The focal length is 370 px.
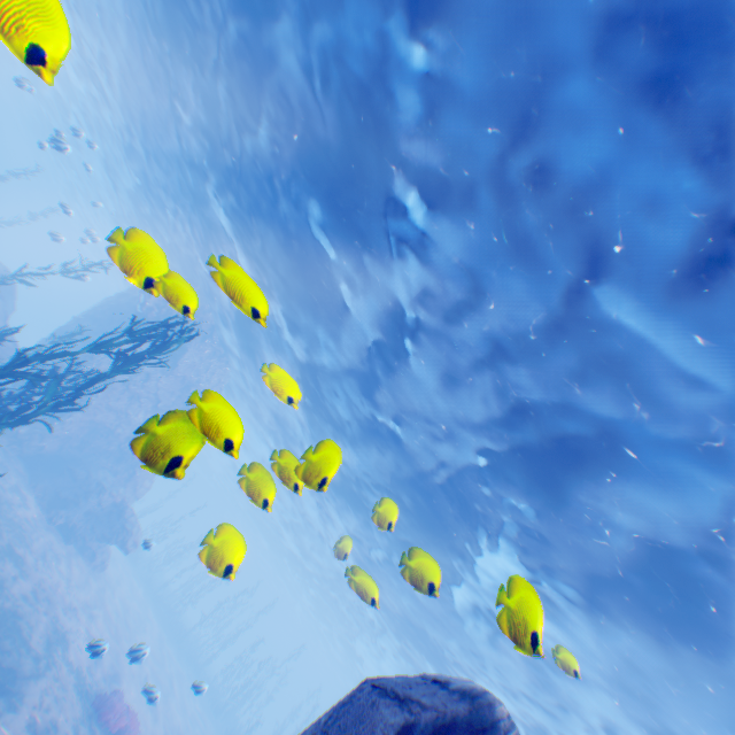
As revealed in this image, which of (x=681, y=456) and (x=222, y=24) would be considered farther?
(x=222, y=24)

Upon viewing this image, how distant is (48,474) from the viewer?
20.5 metres

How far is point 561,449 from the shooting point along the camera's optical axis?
9414 millimetres

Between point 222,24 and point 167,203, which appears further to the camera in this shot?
point 167,203

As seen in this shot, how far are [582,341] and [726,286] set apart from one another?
241 centimetres

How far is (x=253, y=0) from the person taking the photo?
1048 cm

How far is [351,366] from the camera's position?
15.2 m

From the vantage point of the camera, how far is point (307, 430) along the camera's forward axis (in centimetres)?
2220

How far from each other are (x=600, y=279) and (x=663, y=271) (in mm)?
974

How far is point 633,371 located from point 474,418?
462 centimetres

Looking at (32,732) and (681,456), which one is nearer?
(681,456)

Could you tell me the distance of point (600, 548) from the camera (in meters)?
9.87

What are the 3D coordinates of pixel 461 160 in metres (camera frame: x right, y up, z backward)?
(2.05, 4.54, -8.05)

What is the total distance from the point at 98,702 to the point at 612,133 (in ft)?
69.6

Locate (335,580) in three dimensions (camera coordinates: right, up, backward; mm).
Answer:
(-2876, -19401, -33469)

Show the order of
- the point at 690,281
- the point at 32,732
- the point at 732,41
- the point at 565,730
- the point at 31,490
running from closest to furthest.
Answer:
the point at 732,41 < the point at 690,281 < the point at 32,732 < the point at 565,730 < the point at 31,490

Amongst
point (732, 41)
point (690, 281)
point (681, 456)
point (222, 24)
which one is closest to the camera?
point (732, 41)

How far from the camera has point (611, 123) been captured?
5969 millimetres

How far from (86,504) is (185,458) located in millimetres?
23265

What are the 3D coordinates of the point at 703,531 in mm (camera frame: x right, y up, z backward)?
(7034, -3427, -7695)

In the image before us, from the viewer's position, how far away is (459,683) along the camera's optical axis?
3676mm

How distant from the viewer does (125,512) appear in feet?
69.6

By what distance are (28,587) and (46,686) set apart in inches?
148
